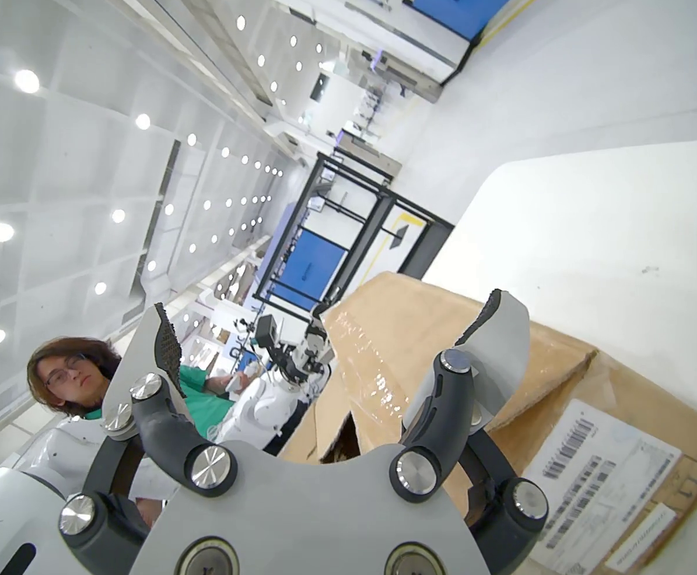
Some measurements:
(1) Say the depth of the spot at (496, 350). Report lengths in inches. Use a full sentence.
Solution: The depth of the spot at (496, 350) is 3.5 inches.
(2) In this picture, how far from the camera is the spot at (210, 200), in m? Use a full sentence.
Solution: The spot at (210, 200) is at a depth of 5.318 metres.
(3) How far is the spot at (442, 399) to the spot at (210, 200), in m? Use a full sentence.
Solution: A string stretched from the spot at (442, 399) to the spot at (210, 200) would measure 6.218 metres.
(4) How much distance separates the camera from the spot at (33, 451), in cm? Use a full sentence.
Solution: From the lens, the spot at (33, 451) is about 43.0 centimetres away.
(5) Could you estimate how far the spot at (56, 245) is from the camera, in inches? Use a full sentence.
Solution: In this image, the depth of the spot at (56, 245) is roughly 110.1 inches.
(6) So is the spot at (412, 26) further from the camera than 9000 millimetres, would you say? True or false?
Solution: False
